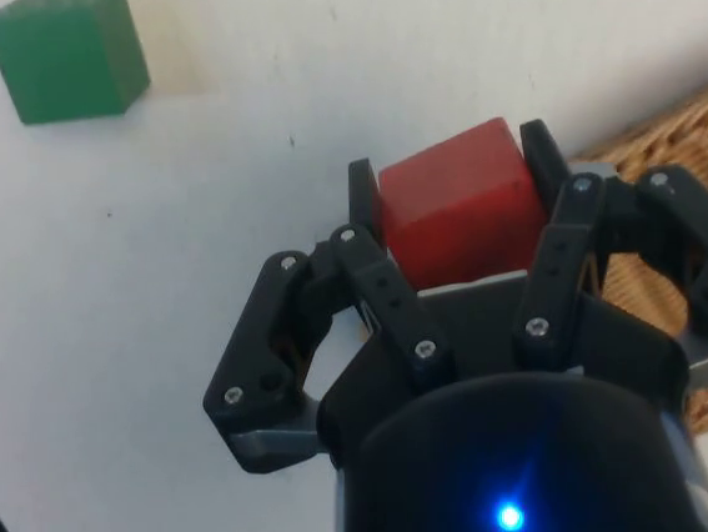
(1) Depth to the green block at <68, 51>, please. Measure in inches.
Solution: Looks like 13.1 inches.
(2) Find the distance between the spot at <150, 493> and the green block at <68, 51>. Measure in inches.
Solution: I get 13.2 inches.
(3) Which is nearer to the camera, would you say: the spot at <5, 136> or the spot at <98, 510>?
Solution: Looks like the spot at <5, 136>.
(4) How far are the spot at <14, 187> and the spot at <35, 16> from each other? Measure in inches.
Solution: It's about 5.0 inches.
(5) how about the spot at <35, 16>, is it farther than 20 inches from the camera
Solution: No.
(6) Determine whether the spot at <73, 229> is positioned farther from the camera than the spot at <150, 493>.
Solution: No.
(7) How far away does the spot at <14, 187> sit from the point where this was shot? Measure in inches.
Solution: It's roughly 16.6 inches from the lens.
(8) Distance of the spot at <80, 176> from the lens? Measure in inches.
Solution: About 16.4 inches from the camera.
